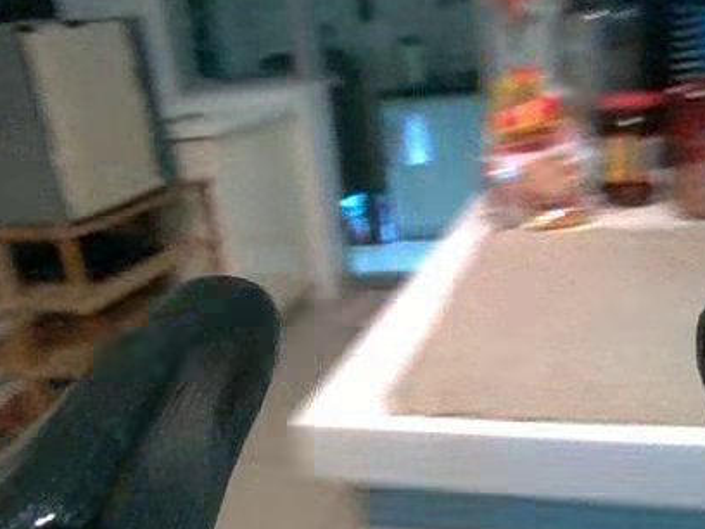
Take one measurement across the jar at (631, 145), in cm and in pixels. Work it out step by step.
Physical size ≈ 11.3 cm
Endpoints: (631, 92), (631, 204)
Size in the image = 204 − 92 = 112 px
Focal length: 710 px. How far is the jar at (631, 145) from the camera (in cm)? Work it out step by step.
Depth = focal length × physical size / size in the image = 710 × 11.3 / 112 = 71.6 cm
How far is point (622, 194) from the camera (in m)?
0.72
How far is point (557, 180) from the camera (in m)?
0.66
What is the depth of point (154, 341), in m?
0.08
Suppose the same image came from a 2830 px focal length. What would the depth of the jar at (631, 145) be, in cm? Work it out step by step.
Depth = focal length × physical size / size in the image = 2830 × 11.3 / 112 = 285.5 cm
